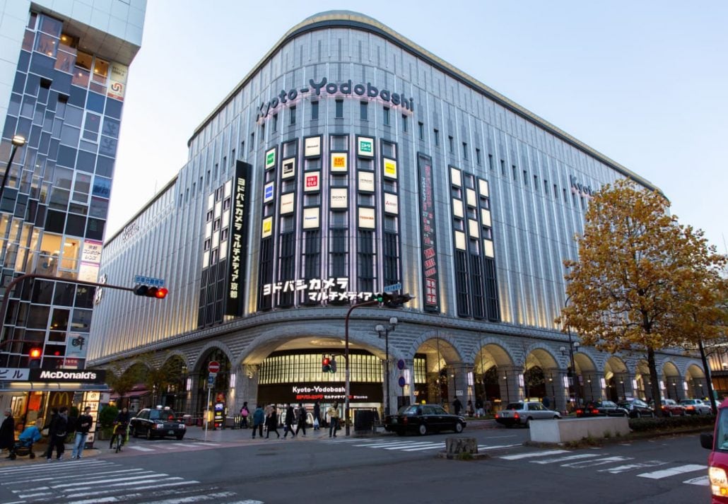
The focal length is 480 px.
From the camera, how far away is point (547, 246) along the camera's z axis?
5738cm

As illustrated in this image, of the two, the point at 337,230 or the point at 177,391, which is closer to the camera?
the point at 337,230

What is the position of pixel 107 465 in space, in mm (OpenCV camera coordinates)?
(-8753, 7292, 16328)

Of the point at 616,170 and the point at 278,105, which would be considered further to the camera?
the point at 616,170

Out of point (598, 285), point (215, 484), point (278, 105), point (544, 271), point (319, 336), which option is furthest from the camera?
point (544, 271)

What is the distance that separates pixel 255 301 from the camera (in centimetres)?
4175

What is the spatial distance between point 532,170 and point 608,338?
37433 mm

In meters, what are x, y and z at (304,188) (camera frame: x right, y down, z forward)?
(-5.13, -5.47, 41.09)

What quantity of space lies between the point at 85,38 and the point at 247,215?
62.3 feet

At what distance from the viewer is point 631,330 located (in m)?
25.2

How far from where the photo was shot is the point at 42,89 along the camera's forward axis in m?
34.6

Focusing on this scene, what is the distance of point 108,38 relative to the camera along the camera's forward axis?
123 feet

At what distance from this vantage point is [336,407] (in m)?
38.8

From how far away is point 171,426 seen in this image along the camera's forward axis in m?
28.6

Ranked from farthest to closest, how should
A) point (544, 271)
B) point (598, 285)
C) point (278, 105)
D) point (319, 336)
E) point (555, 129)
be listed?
1. point (555, 129)
2. point (544, 271)
3. point (278, 105)
4. point (319, 336)
5. point (598, 285)

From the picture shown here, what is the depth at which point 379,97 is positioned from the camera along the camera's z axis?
44.8 m

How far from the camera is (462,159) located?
50.3 m

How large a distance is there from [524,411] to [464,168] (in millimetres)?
26661

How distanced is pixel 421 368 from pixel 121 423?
2987 cm

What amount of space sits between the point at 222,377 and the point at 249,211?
16113 millimetres

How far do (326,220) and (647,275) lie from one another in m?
23.7

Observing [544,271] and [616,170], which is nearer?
[544,271]

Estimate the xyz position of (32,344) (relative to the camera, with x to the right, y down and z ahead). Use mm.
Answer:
(-21773, 6075, 31359)
